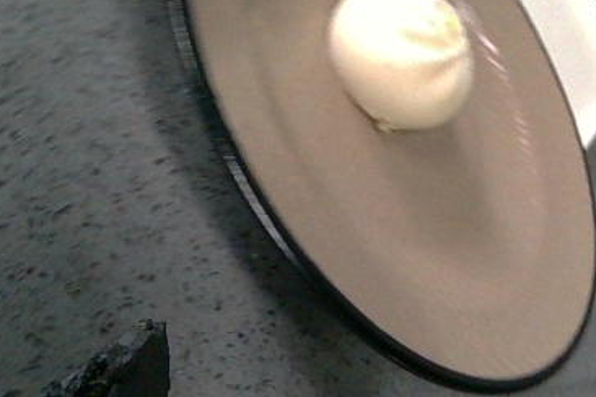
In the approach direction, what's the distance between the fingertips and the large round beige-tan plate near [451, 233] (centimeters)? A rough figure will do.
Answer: Around 14 cm forward.
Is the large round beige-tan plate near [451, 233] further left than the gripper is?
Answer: no
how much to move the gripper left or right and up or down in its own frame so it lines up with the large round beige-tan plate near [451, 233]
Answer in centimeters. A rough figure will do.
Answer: It's 2 cm right and 7 cm down.
